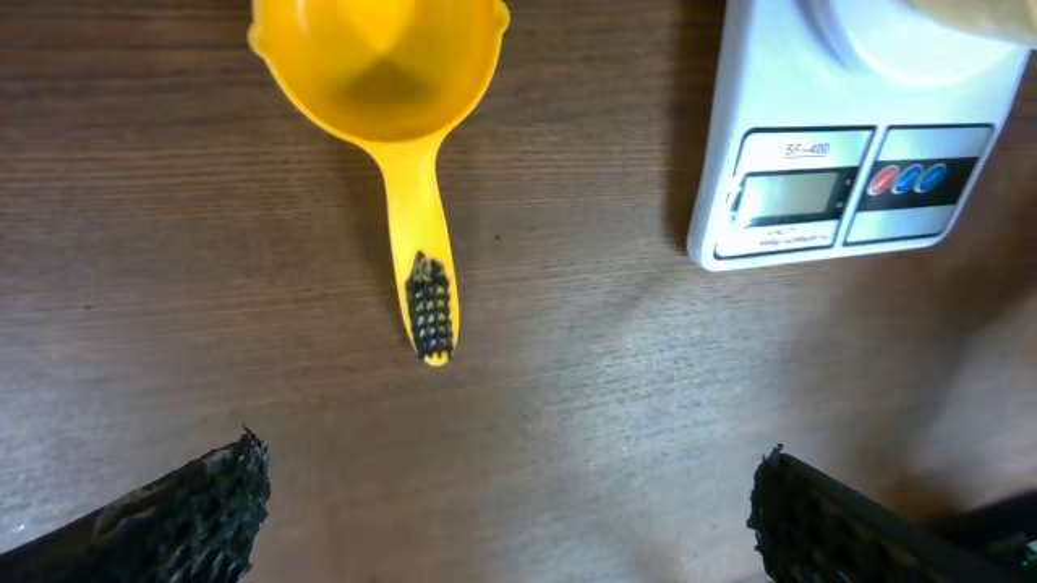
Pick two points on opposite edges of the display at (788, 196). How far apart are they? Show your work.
Actual size ≈ 1.8 cm
Edges: (787, 173), (789, 214)
Size in the image = √((789 - 787)² + (214 - 173)²) = 41 px
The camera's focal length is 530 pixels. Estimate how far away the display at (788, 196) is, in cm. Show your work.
Depth = focal length · actual size / size in the image = 530 · 1.8 / 41 = 23.3 cm
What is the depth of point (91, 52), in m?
0.147
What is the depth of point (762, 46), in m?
0.187
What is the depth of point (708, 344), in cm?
26.3
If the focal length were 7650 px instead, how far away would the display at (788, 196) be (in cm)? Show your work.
Depth = focal length · actual size / size in the image = 7650 · 1.8 / 41 = 335.9 cm
